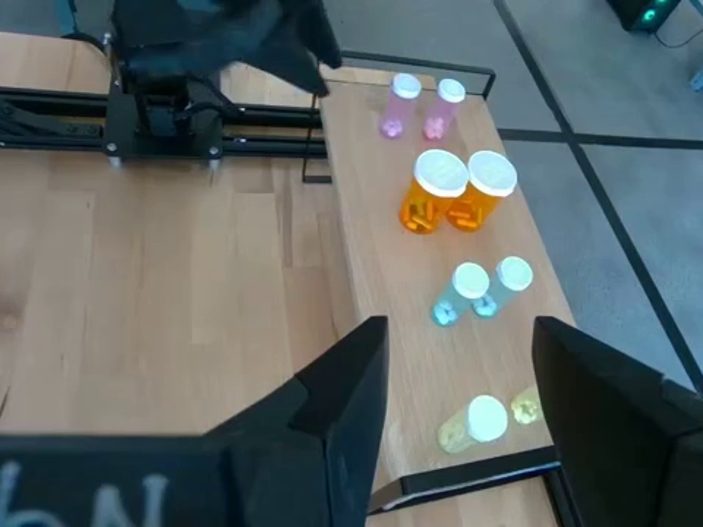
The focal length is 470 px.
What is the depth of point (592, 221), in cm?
205.5
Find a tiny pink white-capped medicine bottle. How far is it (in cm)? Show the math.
Location: (406, 87)
Endpoints: (389, 138), (409, 75)
Size in pixels = √((409 − 389)² + (138 − 75)²) = 66 px
Physical size ≈ 6.6 cm
Distance = focal length × physical size / size in pixels = 470 × 6.6 / 66 = 47.0 cm
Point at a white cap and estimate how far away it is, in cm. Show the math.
Location: (438, 166)
Endpoints: (415, 173), (466, 173)
Size in pixels = 466 − 415 = 51 px
Physical size ≈ 4.4 cm
Distance = focal length × physical size / size in pixels = 470 × 4.4 / 51 = 40.5 cm
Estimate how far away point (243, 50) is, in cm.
29.6
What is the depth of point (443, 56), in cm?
241.2
